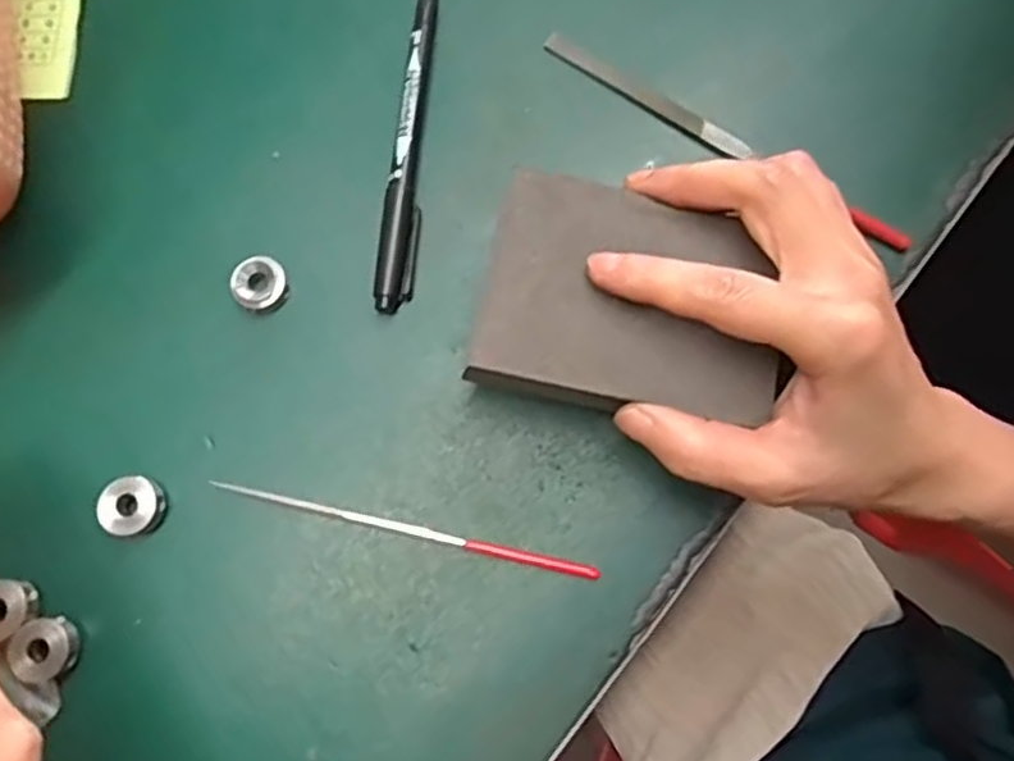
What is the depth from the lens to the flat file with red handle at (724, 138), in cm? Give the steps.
Edges: (545, 42), (908, 251)
Actual size parallel to the image plane ≈ 16.0 cm
Size in pixels = √((908 − 545)² + (251 − 42)²) = 419 px
Focal length ≈ 790 px
Depth = focal length × actual size / size in pixels = 790 × 16.0 / 419 = 30.2 cm
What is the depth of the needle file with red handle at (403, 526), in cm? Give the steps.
Edges: (216, 488), (600, 575)
Actual size parallel to the image plane ≈ 13.5 cm
Size in pixels = √((600 − 216)² + (575 − 488)²) = 394 px
Depth = focal length × actual size / size in pixels = 790 × 13.5 / 394 = 27.1 cm
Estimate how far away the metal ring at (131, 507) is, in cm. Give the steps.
Edges: (94, 508), (167, 508)
Actual size parallel to the image plane ≈ 2.5 cm
Size in pixels = 167 − 94 = 73 px
Depth = focal length × actual size / size in pixels = 790 × 2.5 / 73 = 27.1 cm
